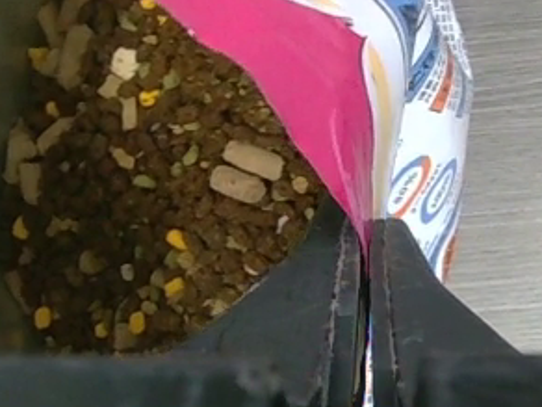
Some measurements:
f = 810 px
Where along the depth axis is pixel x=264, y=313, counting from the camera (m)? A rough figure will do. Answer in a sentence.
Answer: Looking through the camera, pixel x=264, y=313 is about 0.10 m away.
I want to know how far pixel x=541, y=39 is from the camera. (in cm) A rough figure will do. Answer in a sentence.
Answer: Relative to the camera, pixel x=541, y=39 sits at a depth of 41 cm.
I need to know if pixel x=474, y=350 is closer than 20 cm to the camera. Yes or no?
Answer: Yes
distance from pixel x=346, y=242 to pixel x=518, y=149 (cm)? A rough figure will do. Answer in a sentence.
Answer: Pixel x=346, y=242 and pixel x=518, y=149 sit about 32 cm from each other.
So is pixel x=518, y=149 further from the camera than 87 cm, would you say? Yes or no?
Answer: No
